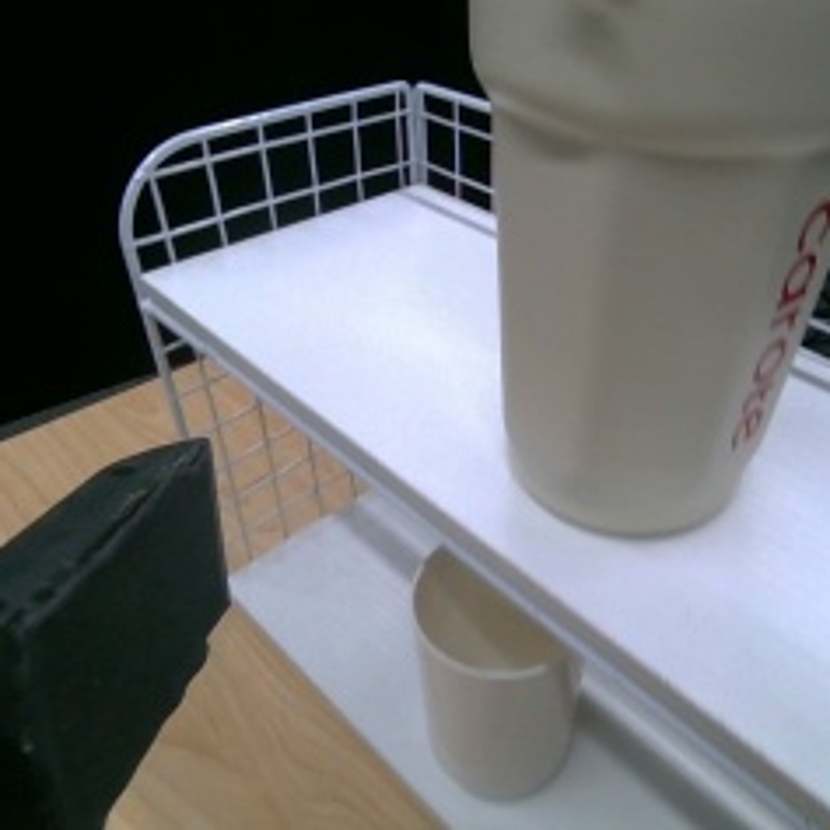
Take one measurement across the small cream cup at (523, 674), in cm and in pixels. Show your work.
True size ≈ 5.9 cm
Endpoints: (422, 674), (579, 674)
Size in pixels = 579 - 422 = 157 px
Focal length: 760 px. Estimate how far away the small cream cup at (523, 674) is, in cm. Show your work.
Distance from the camera = focal length * true size / size in pixels = 760 * 5.9 / 157 = 28.6 cm
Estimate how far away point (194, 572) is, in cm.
8.2
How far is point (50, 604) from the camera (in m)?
0.06
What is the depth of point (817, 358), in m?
0.27
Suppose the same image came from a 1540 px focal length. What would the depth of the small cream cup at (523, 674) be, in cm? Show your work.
Distance from the camera = focal length * true size / size in pixels = 1540 * 5.9 / 157 = 57.9 cm
